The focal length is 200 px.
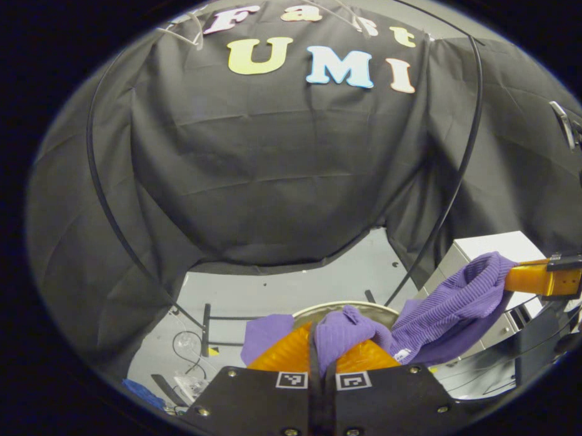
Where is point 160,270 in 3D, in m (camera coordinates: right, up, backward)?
(-0.770, -0.330, -0.948)

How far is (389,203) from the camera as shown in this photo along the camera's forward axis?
121.9 centimetres

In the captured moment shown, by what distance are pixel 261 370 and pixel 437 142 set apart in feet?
4.432

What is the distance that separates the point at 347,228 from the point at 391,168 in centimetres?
52.7

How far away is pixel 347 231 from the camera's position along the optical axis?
124.7 centimetres

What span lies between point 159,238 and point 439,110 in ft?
6.054

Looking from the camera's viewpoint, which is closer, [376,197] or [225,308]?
[225,308]

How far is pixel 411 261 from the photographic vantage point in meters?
1.095

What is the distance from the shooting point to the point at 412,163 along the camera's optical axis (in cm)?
104.5

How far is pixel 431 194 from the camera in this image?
39.45 inches

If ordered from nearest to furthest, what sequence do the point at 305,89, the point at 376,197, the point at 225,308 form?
the point at 305,89
the point at 225,308
the point at 376,197

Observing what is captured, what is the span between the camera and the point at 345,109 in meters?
0.841

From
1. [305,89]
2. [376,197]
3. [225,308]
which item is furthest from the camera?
[376,197]

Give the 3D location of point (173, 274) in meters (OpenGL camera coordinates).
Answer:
(-0.742, -0.383, -1.040)

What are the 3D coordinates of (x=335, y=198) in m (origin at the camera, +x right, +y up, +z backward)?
(0.246, 0.126, -1.090)

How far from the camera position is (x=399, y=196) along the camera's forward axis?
119.4 cm

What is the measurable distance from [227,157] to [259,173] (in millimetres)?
185

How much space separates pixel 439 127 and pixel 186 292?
1.931 meters

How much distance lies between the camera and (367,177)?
3.491ft

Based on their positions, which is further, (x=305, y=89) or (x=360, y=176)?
(x=360, y=176)

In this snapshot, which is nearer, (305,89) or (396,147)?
(305,89)

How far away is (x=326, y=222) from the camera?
1.154m

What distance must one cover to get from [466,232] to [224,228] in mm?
1400
